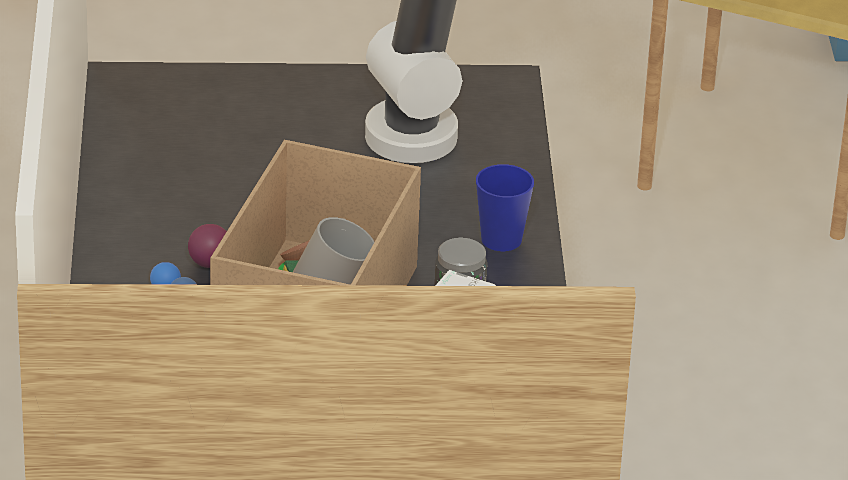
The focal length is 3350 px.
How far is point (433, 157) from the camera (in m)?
4.940
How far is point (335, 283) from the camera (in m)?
4.404
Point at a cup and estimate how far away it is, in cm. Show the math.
Position in the image: (503, 205)
Edge pixels: (505, 164), (505, 250)
Span in pixels = 250 - 164 = 86 px
Real span ~ 12.3 cm
Depth = focal length * real span / span in pixels = 3350 * 12.3 / 86 = 479.1 cm
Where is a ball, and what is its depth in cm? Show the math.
Position in the image: (205, 243)
Edge pixels: (195, 262), (212, 224)
Span in pixels = sqrt((212 - 195)**2 + (262 - 224)**2) = 42 px
Real span ~ 5.9 cm
Depth = focal length * real span / span in pixels = 3350 * 5.9 / 42 = 470.6 cm
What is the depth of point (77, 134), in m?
4.848
